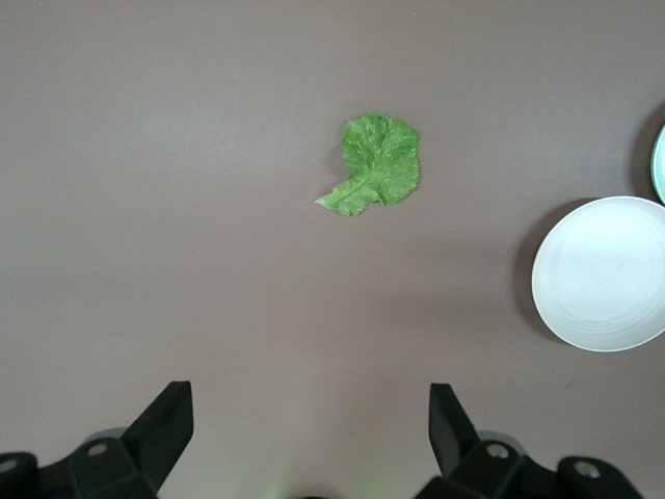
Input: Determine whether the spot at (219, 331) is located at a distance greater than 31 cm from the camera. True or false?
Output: True.
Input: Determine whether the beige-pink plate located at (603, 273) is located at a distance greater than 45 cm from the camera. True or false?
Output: True.
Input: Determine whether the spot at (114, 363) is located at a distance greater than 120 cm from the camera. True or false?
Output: False.
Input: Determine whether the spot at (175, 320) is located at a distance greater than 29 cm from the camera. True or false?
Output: True.
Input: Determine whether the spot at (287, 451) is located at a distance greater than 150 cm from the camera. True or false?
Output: False.
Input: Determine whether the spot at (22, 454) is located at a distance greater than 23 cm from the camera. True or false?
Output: False.
